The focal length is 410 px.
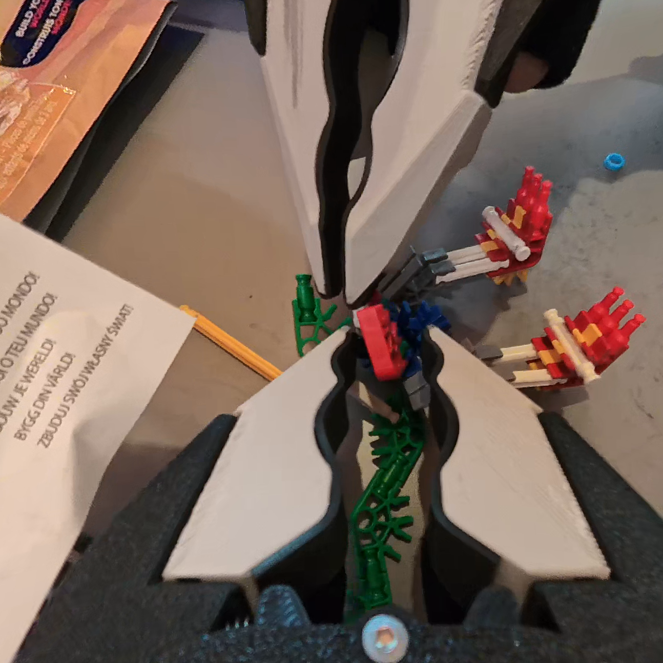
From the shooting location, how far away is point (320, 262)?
13.0cm

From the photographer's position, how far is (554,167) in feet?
0.709

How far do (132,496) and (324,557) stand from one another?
12.8cm

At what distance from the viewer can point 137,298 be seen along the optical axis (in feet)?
0.308

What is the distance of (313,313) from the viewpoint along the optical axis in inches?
6.72

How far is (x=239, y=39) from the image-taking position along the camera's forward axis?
11.03 inches

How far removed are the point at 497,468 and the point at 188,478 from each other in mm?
59

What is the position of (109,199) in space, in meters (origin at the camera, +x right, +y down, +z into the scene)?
(-0.106, -0.062, 0.235)

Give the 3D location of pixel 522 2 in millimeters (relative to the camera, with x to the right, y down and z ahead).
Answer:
(39, -64, 85)

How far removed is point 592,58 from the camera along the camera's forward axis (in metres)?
0.249

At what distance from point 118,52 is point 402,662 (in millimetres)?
288

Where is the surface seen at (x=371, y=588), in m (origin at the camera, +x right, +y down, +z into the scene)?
(0.015, 0.094, 0.137)

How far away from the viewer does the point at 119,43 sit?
0.245m

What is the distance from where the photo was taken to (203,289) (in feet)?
0.677

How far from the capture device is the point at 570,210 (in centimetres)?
20.3
